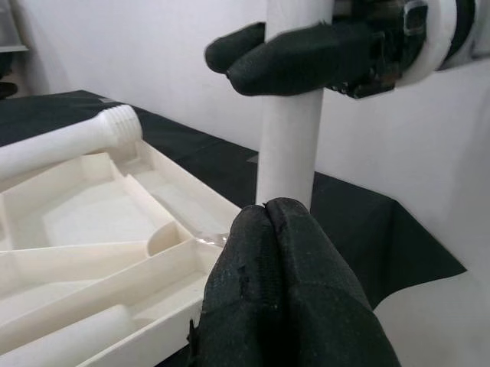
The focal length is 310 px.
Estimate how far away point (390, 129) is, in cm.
34.1
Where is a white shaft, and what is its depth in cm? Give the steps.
Position in the image: (116, 126)
Endpoints: (62, 128), (71, 157)
Span in the image = sqrt((71 - 62)^2 + (157 - 128)^2) = 30 px
Real span: about 3.6 cm
Depth = focal length * real span / span in the image = 310 * 3.6 / 30 = 37.2 cm
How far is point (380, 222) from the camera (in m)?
0.351
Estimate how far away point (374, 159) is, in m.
0.364
